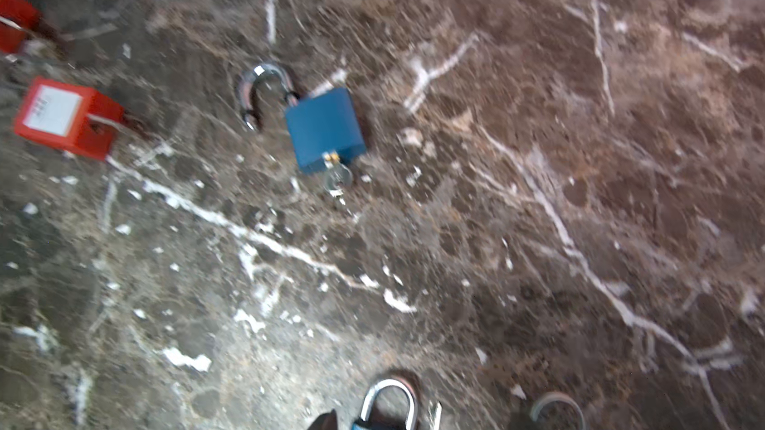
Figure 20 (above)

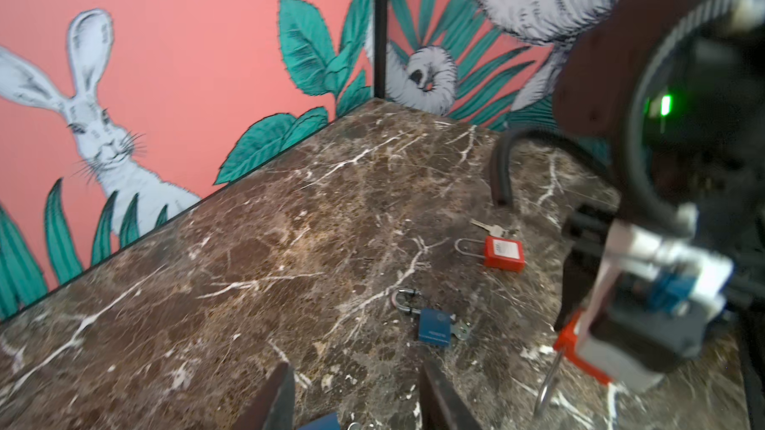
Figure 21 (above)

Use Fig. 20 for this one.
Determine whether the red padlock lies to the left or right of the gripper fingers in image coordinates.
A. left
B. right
A
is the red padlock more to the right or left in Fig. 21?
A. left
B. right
B
